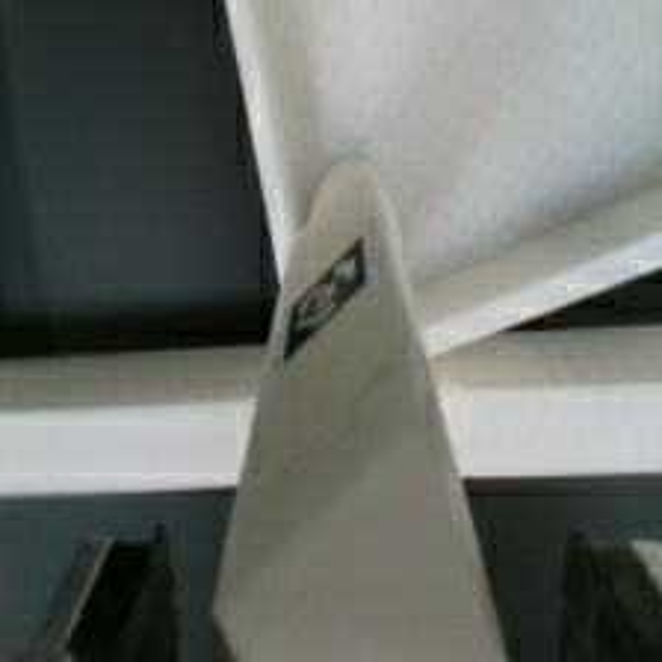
Camera distance of the tabletop located at x=489, y=134 (cm)? Answer in JSON. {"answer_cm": 17.4}
the camera and the surface at x=418, y=279 less than 10 cm apart? Answer in JSON. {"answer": false}
What's the distance from my viewpoint to the surface at x=506, y=181 (cm)? Answer in JSON. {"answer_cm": 17.8}
Find the depth of the surface at x=66, y=190. Report lengths in cm. Answer in JSON. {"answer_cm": 18.4}
40 cm: is the surface at x=474, y=432 farther than that from the camera? Answer in JSON. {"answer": false}
